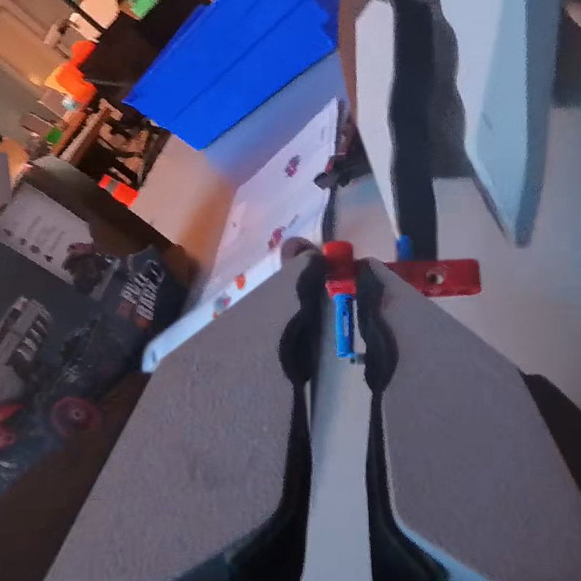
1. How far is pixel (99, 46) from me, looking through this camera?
394.9 centimeters.
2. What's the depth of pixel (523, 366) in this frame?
18.5 centimeters.
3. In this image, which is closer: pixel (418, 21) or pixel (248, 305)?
Pixel (248, 305).
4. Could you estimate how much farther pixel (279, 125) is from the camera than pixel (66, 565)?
50.2 centimeters.
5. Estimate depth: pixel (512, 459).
7.7 centimeters.
